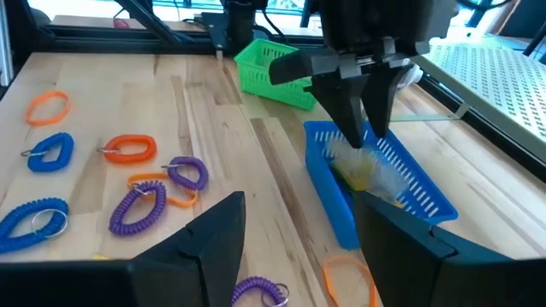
If the image centre were the origin and the x-axis pointed left, would the purple coil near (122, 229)'s x value be positive or negative?
positive
Would the blue basket near (425, 203) mostly fit inside a crop of the image's right half?
yes
